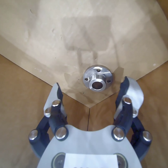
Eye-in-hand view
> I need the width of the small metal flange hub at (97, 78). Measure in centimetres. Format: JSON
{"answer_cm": 5.6}
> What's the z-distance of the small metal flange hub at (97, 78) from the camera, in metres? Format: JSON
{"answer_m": 0.123}
